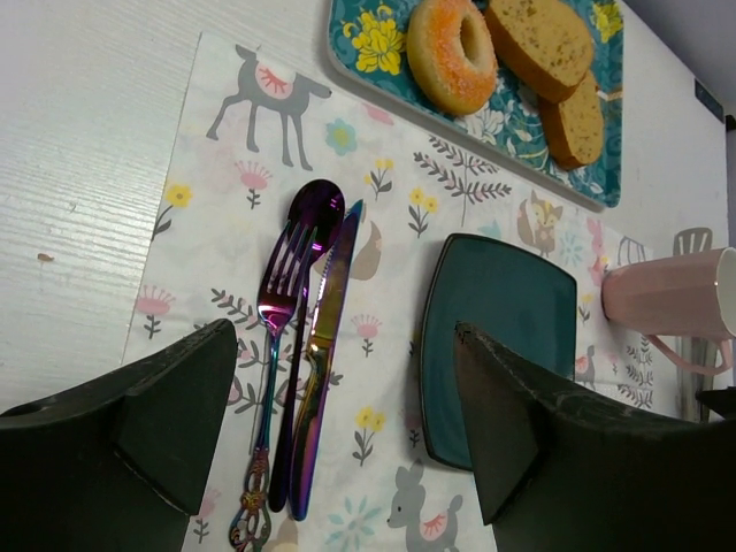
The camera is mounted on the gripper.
1. How far does the camera sit from the bread at 460,90? Tell me briefly.
The depth of the bread at 460,90 is 35.1cm.
2. Estimate the distance from the camera to the spot at 378,477. Tell me briefly.
The spot at 378,477 appears at a camera distance of 31.7cm.
3. Please report the distance between the lens and the spot at 474,45. Tell me briefly.
The depth of the spot at 474,45 is 36.5cm.
4. Judge whether the spot at 554,268 lies more than 30cm away from the camera.
Yep
5. The spot at 153,78 is how far from the camera? Answer in a sentence.
The distance between the lens and the spot at 153,78 is 26.1cm.
6. Between the spot at 672,75 and the spot at 20,68, which is at greater depth? Answer in a sentence.
As for the spot at 672,75 and the spot at 20,68, the farther away is the spot at 672,75.
7. Report the depth value at the spot at 181,386. Answer in a sentence.
Relative to the camera, the spot at 181,386 sits at a depth of 10.4cm.
8. What's the 3D distance the bread at 460,90 to the spot at 181,386? Answer in a sentence.
As the crow flies, the bread at 460,90 to the spot at 181,386 is 32.5cm.
